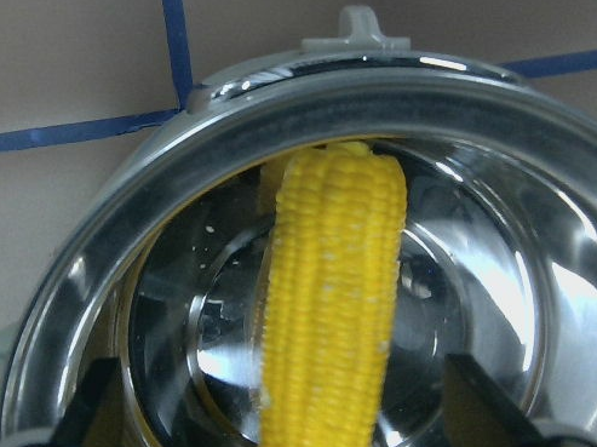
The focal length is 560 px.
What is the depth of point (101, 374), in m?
0.14
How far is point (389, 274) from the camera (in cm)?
18.8
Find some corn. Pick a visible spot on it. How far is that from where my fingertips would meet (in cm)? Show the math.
Where the fingertips would meet: at (278, 373), depth ~ 16.0 cm
Corn: at (340, 218), depth ~ 18.2 cm
Forward = object depth - fingertip depth = 18.2 - 16.0 = 2.2 cm
Right of the fingertips ~ 2.2 cm
Down from the fingertips ~ -4.2 cm
Distance = sqrt(forward**2 + right**2 + down**2) = sqrt(2.2**2 + 2.2**2 + (-4.2)**2) = 5.2 cm
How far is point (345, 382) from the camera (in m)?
0.19
